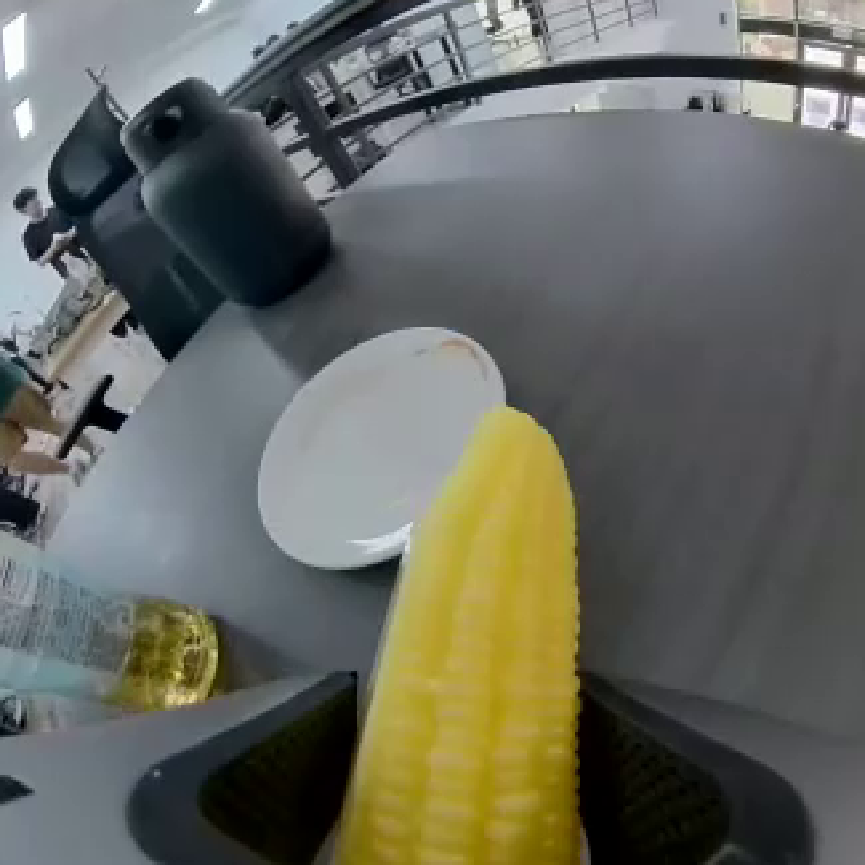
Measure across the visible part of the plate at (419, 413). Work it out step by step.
True size ≈ 15.0 cm
Edge pixels: (293, 554), (445, 330)
Apparent size = sqrt((445 - 293)^2 + (554 - 330)^2) = 271 px
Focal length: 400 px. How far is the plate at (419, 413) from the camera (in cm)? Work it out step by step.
Depth = focal length * true size / apparent size = 400 * 15.0 / 271 = 22.1 cm
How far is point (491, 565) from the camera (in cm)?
8.2
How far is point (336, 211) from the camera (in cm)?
43.1
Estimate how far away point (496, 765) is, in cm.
6.3
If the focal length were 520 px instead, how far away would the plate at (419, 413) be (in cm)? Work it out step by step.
Depth = focal length * true size / apparent size = 520 * 15.0 / 271 = 28.8 cm
